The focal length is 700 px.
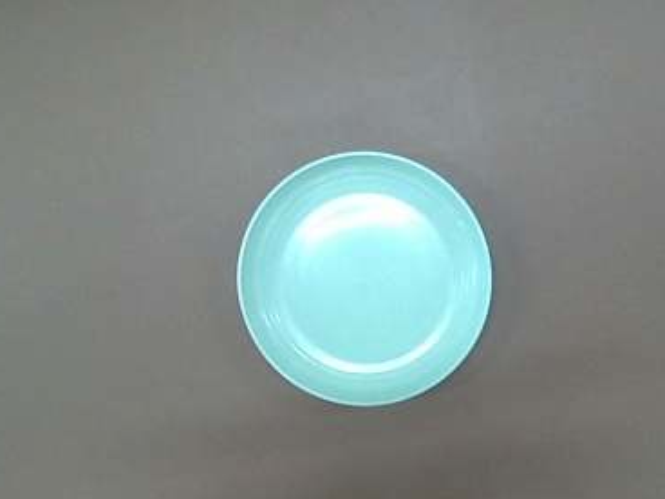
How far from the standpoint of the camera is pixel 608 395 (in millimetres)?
552

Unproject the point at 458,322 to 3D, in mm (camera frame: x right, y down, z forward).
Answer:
(100, 58, 547)

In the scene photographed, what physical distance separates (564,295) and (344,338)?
18.2 cm

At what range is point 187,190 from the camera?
581 millimetres

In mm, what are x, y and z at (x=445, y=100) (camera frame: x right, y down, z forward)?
(90, -117, 563)

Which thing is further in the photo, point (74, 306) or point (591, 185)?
point (74, 306)

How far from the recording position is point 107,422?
58.7 centimetres

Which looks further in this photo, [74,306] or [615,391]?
[74,306]

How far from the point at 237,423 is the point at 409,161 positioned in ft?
0.835

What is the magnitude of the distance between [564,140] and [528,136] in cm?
2.9

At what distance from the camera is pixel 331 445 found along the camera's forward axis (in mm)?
571

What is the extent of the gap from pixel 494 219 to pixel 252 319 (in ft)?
0.683

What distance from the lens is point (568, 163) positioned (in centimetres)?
55.5

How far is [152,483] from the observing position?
1.915 ft

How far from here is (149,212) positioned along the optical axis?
58.4cm

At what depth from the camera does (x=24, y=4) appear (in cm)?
59.1

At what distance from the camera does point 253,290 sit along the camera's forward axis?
0.554m

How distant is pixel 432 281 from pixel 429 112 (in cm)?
13.3

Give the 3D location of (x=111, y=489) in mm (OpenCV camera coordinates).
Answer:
(-186, 202, 587)

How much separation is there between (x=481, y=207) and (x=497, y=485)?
0.230m
